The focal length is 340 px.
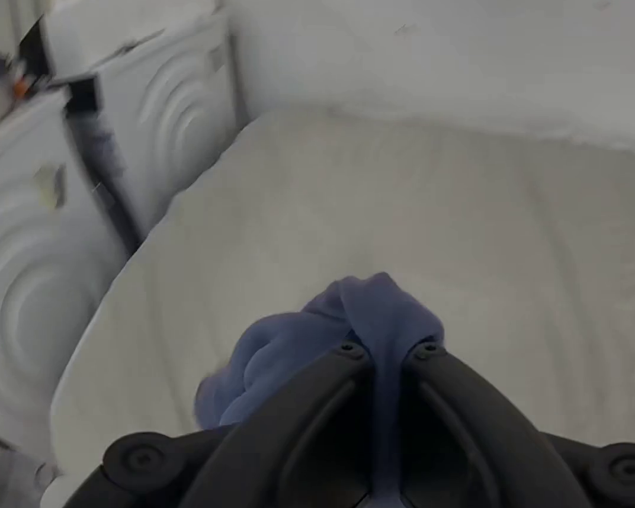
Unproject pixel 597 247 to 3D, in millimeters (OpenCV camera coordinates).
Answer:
(587, 14, 544)

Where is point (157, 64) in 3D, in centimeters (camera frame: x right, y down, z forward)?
(-43.7, -45.0, 72.1)

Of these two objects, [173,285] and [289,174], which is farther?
[289,174]

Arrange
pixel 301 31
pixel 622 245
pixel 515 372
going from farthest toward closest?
pixel 301 31
pixel 622 245
pixel 515 372

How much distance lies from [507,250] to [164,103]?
902 millimetres

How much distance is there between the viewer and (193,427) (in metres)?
0.451

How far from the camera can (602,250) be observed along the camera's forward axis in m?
0.536

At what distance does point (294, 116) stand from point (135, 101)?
0.527 metres

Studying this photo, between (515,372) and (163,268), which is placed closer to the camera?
(515,372)

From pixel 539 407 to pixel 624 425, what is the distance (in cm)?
15.4

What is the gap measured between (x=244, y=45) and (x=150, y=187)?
2.191ft

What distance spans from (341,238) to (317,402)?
1.942 ft

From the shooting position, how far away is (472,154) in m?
0.820

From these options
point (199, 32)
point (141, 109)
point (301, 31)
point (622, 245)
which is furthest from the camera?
point (301, 31)

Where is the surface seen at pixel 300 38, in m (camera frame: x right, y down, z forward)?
(-0.090, -0.733, 1.003)

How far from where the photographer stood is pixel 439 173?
776 millimetres

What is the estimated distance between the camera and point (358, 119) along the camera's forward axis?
1.006 meters

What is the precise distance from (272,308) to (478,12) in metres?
1.000

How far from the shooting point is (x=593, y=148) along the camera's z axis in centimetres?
79.3

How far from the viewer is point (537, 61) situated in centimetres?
78.3

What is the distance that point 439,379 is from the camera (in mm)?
77

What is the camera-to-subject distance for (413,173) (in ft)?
2.561
